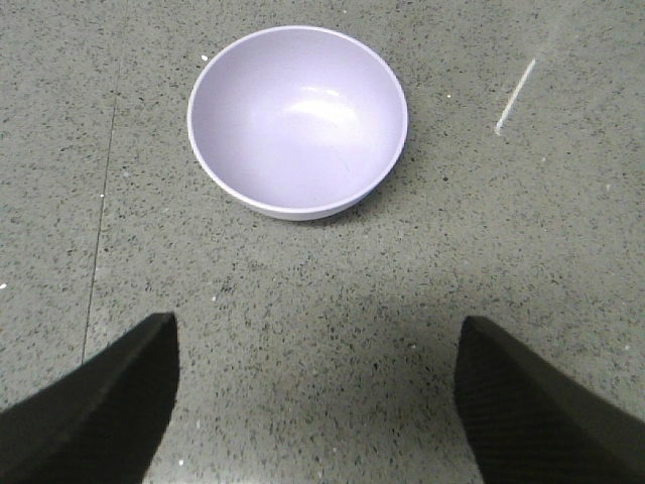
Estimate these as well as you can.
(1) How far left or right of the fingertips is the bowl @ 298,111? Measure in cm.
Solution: From here, 1.4 cm left.
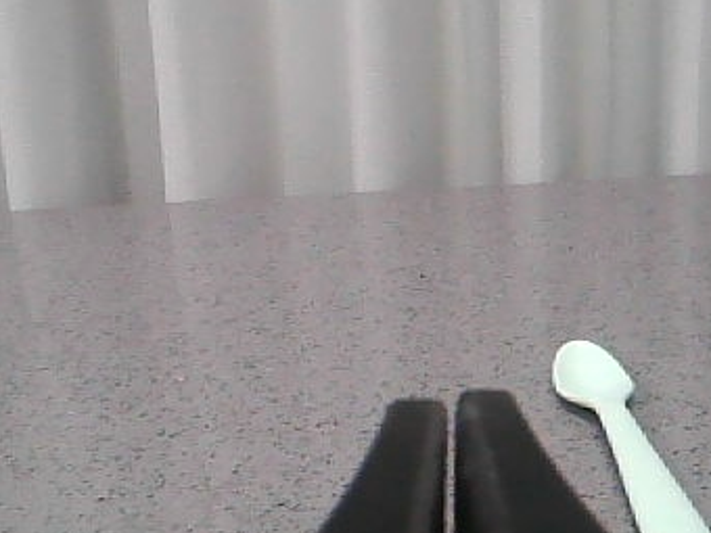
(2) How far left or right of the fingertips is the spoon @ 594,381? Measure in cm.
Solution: From here, 6.7 cm right.
